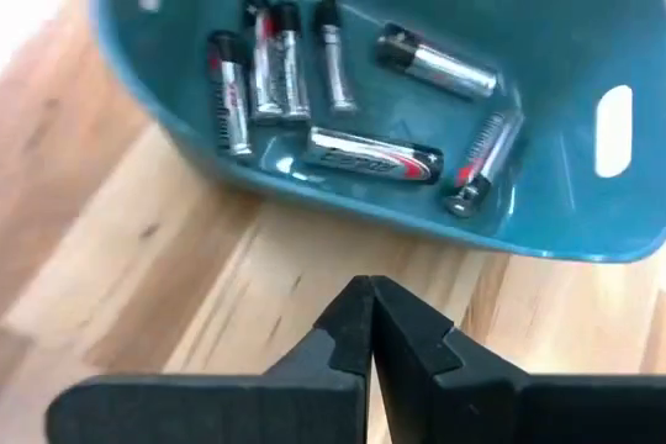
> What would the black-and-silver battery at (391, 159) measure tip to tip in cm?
approx. 5 centimeters
